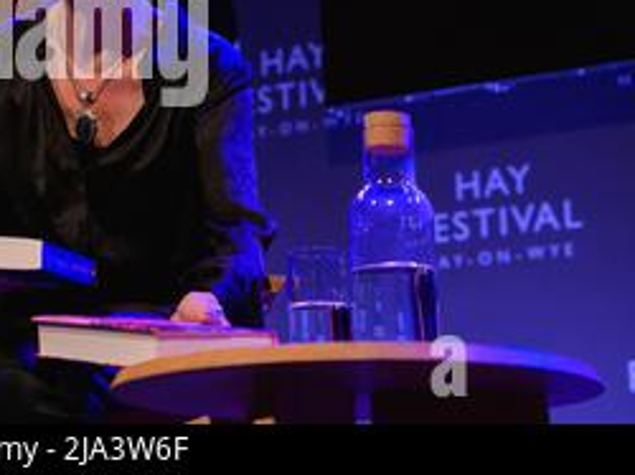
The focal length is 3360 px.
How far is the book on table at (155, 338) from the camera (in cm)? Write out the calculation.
Opposite edges: (35, 336), (278, 342)
Physical size ≈ 34.8 cm
Size in the image = sqrt((278 - 35)^2 + (342 - 336)^2) = 243 px
Depth = focal length * physical size / size in the image = 3360 * 34.8 / 243 = 481.2 cm
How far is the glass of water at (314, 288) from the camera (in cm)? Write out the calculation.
Opposite edges: (318, 246), (318, 342)
Physical size ≈ 15.1 cm
Size in the image = 342 - 246 = 96 px
Depth = focal length * physical size / size in the image = 3360 * 15.1 / 96 = 528.5 cm
